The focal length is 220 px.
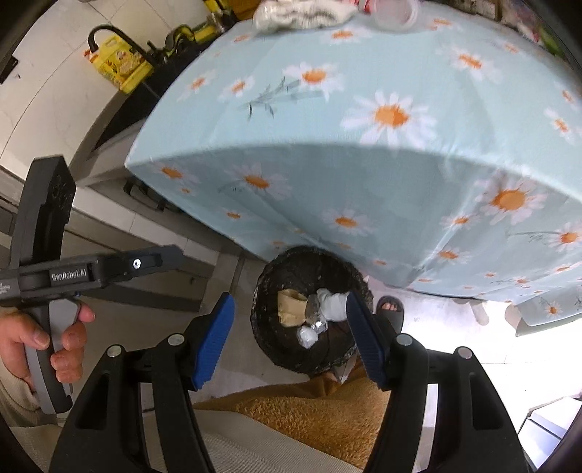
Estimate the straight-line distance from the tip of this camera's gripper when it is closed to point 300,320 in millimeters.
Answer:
385

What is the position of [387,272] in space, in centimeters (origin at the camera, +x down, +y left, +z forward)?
(5.7, -18.2, 38.1)

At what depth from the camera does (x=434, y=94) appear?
98mm

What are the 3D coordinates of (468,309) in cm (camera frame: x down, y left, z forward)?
(28.9, -77.0, 69.3)

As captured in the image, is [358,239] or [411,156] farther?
[358,239]

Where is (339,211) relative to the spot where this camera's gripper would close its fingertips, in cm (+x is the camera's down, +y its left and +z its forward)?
(-6.4, -4.7, 7.6)

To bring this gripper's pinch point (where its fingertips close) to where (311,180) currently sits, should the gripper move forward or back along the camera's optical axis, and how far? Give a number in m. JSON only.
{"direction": "forward", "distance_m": 0.033}

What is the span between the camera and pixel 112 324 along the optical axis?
615 mm

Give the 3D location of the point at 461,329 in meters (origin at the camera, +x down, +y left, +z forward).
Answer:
(0.371, -0.732, 0.682)

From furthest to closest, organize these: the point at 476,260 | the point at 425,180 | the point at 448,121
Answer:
the point at 476,260
the point at 425,180
the point at 448,121

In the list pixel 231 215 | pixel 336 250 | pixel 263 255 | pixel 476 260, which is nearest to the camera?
pixel 476 260

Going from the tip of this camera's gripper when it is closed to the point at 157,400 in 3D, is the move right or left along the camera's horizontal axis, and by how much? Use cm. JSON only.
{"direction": "left", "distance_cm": 4.0}

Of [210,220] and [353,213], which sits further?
[210,220]

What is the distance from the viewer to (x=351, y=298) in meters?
0.11

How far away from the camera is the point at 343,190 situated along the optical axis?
0.531 ft

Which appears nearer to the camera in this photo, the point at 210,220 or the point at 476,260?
the point at 476,260

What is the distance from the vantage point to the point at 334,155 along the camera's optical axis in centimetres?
12.5

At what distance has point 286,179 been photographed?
0.569 ft

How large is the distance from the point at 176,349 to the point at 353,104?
0.515 ft

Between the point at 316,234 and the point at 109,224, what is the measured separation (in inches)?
28.43

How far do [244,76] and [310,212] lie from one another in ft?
0.52

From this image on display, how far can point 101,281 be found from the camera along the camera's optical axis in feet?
0.29

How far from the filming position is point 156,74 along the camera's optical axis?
446mm

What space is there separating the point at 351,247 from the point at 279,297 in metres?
0.25

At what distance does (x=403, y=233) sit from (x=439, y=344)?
0.84m

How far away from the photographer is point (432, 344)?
0.71 metres

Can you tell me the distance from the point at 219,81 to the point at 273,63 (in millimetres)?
68
